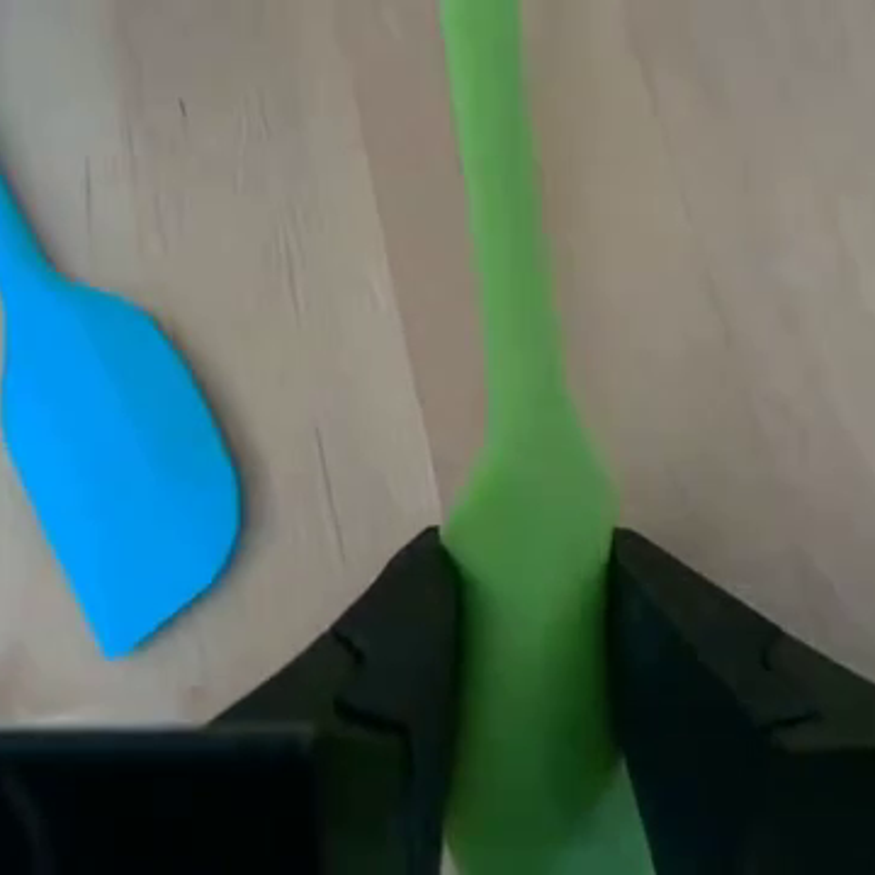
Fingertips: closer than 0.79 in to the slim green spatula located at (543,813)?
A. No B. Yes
A
